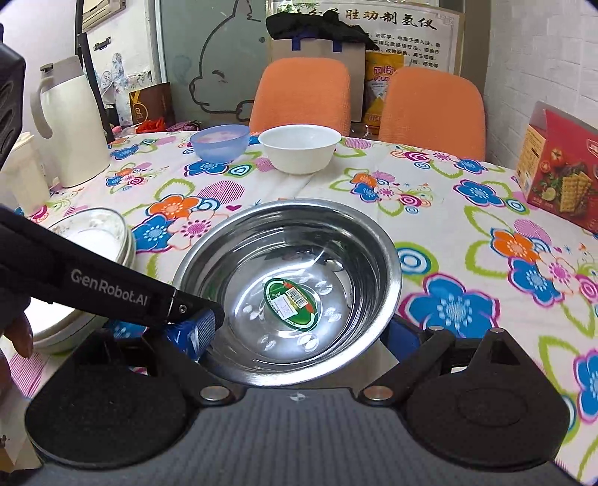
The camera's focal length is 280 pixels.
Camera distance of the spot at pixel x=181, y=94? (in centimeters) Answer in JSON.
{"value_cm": 153.6}
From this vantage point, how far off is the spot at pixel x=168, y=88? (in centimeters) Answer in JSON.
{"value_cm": 147.8}
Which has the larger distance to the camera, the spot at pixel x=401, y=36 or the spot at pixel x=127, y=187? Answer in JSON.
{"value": "spot at pixel x=401, y=36"}
